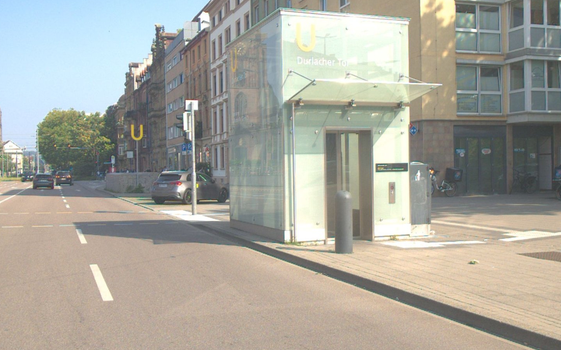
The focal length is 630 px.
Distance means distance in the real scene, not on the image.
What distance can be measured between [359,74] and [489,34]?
1907 cm

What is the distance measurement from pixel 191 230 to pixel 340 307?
377 inches

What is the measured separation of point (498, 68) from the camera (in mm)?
29294

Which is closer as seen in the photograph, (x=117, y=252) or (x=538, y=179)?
(x=117, y=252)

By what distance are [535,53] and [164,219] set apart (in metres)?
18.3

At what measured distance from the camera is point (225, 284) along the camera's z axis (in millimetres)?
8739

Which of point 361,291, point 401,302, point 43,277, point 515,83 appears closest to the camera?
point 401,302

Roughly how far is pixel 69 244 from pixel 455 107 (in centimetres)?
1977

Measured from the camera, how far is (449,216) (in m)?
18.6

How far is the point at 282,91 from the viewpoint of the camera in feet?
38.9

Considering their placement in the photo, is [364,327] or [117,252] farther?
[117,252]

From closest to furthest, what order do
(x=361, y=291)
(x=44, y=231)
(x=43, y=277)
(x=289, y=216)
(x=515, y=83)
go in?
(x=361, y=291)
(x=43, y=277)
(x=289, y=216)
(x=44, y=231)
(x=515, y=83)

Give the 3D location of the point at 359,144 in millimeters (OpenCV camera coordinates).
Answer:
(1618, -607, 12973)

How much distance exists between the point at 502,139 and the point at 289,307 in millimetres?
24532

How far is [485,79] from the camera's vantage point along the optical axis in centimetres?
2931

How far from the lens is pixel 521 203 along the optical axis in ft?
78.3

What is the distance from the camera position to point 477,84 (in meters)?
28.9

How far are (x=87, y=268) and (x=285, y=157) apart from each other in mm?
3916

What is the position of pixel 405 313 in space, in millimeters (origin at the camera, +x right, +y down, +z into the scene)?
(1396, 1468, 7020)

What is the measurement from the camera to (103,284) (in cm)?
877

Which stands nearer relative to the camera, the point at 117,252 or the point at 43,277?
the point at 43,277

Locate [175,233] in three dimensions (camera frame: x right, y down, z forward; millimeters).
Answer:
(-2641, 1399, 15836)

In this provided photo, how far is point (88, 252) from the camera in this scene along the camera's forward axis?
1204cm
